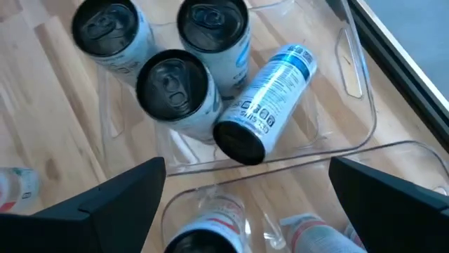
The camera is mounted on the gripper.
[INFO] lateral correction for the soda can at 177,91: left
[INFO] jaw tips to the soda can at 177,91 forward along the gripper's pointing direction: 6.4 cm
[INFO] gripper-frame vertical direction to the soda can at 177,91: up
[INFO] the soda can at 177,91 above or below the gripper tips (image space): above
